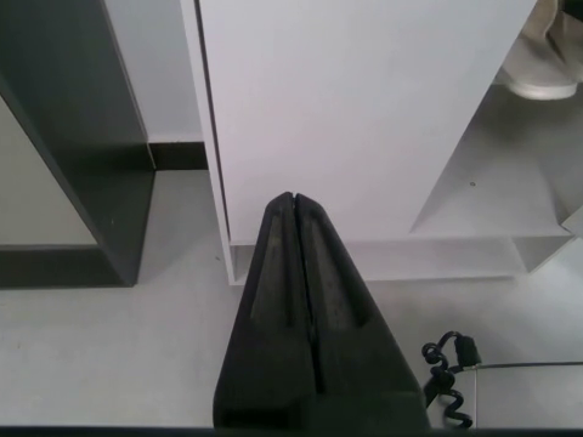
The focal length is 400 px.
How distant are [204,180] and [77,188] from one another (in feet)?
1.209

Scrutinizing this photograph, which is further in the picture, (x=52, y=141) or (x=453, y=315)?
(x=453, y=315)

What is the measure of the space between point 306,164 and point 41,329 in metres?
0.534

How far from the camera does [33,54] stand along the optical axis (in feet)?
1.258

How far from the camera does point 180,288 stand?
701 millimetres

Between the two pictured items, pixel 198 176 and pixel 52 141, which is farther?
pixel 198 176

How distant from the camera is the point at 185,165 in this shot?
0.838 meters

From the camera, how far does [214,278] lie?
0.718 m

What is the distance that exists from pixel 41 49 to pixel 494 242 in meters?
0.763

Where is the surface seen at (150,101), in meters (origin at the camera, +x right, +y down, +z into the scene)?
(-0.261, -0.215, 0.713)

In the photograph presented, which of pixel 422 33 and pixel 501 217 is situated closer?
pixel 422 33

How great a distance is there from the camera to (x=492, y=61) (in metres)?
0.384

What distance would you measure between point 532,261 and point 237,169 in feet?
1.834

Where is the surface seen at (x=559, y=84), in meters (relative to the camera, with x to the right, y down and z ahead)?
(0.269, -0.136, 0.422)

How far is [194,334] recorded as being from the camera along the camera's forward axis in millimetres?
662

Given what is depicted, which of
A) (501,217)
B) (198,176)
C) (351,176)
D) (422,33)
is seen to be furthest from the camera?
(198,176)

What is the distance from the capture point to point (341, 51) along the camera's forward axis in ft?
1.172

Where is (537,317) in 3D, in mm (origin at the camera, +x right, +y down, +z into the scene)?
(431, 175, 728)

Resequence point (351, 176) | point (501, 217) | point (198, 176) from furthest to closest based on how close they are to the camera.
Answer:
point (198, 176) → point (501, 217) → point (351, 176)

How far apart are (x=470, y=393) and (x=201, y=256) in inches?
20.10

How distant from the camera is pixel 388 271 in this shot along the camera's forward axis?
2.393 ft

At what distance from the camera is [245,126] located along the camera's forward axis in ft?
1.362

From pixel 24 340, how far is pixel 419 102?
69.2 centimetres
